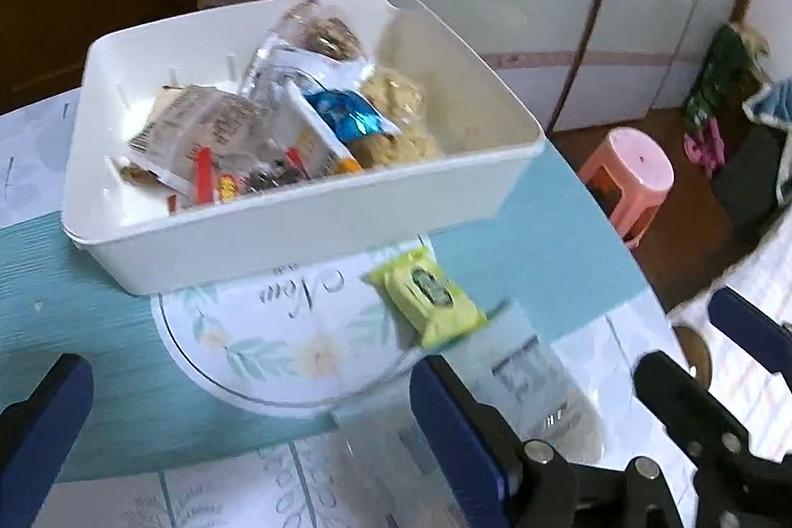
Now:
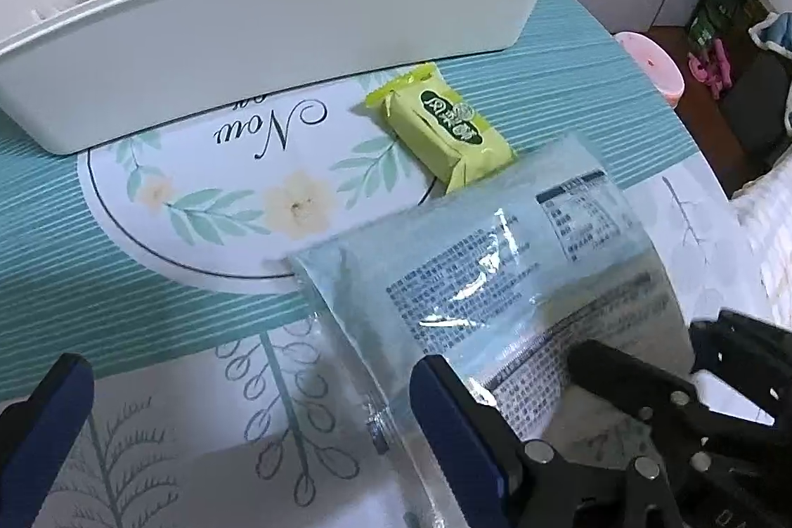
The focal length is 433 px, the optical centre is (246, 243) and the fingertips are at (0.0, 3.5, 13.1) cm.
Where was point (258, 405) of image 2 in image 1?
[285, 489]
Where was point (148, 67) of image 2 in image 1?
[218, 252]
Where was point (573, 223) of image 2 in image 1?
[515, 381]
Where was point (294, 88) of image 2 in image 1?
[320, 260]
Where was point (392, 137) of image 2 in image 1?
[388, 302]
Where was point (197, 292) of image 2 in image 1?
[245, 413]
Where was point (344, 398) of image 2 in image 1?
[343, 485]
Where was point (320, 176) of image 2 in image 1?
[336, 334]
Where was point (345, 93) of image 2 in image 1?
[357, 265]
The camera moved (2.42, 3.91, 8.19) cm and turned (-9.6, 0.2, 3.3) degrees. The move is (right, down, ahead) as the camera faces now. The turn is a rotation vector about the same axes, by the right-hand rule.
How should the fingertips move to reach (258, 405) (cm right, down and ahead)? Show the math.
Match in image 1: (285, 489)
Lens distortion: too large to triangulate
Depth by eye ≈ 15.7 cm
Right of the camera ≈ 0.5 cm
Down from the camera ≈ 6.2 cm
Offset = (right, down, depth) - fingertips = (0.5, 6.2, 15.7) - (0.0, 3.5, 13.1) = (0.5, 2.7, 2.6) cm
Between the fingers? no
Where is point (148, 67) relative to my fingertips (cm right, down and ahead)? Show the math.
Match in image 1: (218, 252)
Lens distortion: too large to triangulate
Depth by eye ≈ 17.7 cm
Right of the camera ≈ -4.3 cm
Down from the camera ≈ -7.8 cm
Offset = (right, down, depth) - fingertips = (-4.3, -7.8, 17.7) - (0.0, 3.5, 13.1) = (-4.3, -11.3, 4.6) cm
Between the fingers? no
